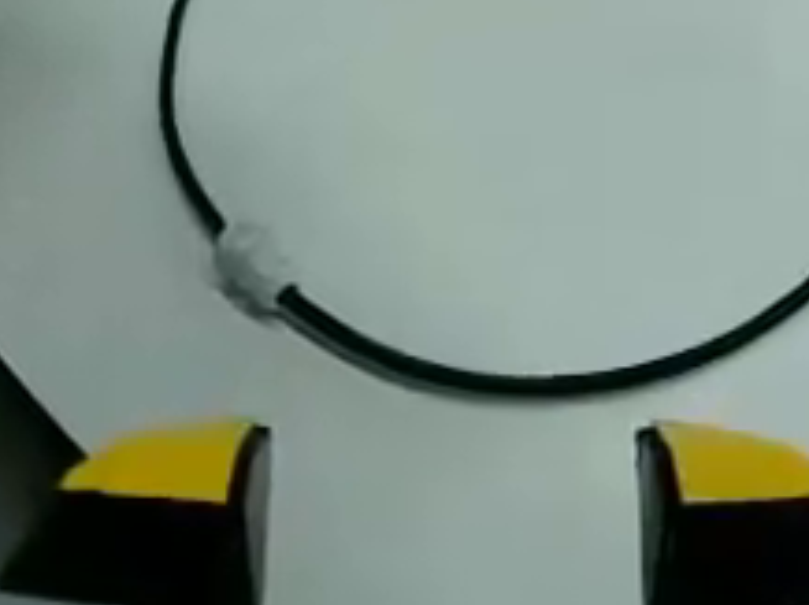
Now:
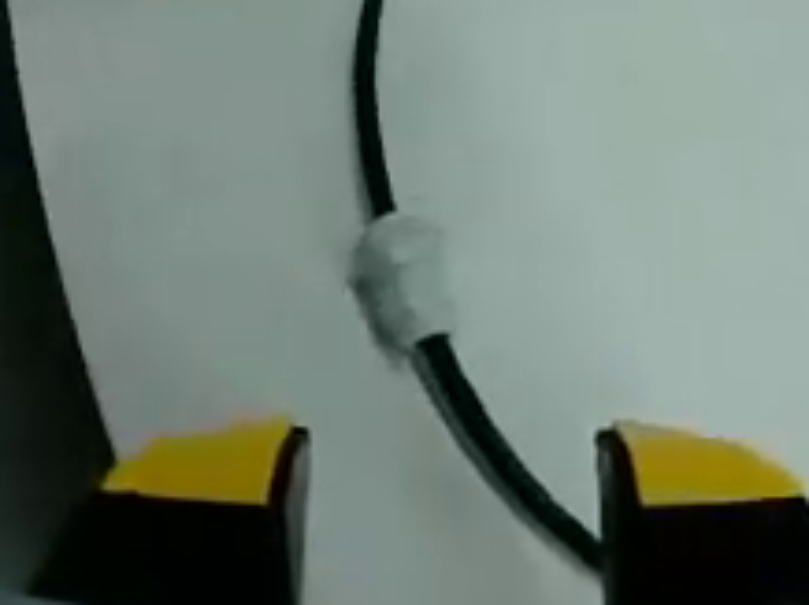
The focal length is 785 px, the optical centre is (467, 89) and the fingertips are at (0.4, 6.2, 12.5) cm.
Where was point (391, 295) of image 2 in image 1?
[248, 277]
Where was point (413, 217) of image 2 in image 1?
[243, 224]
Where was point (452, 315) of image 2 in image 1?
[292, 267]
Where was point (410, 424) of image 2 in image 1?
[304, 365]
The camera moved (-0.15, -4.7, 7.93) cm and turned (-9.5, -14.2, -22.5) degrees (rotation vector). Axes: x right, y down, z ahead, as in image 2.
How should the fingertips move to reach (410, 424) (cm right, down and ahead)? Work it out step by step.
In image 1: (304, 365)
Lens distortion: significant, but it mostly cancels in the depth
With the camera's turn undone = (304, 365) rotated by (9.5, 14.2, 22.5) degrees = (437, 182)
Disparity in y = 182 − 424 = -242 px
Pixels from centre = 182 − 89 = 93 px
Depth = (focal length × move down − pixels from centre × move ahead) ÷ disparity = (785 × (-4.7) − 93 × 7.93) ÷ (-242) = (-3689.5 − 737.49) ÷ (-242) = -4426.99 ÷ (-242) = 18.3 cm
Right of the camera ≈ -1.4 cm
Down from the camera ≈ 8.4 cm
From the fingertips = (right, down, depth) − fingertips = (-1.4, 8.4, 18.3) − (0.4, 6.2, 12.5) = (-1.8, 2.2, 5.8) cm
Between the fingers? no
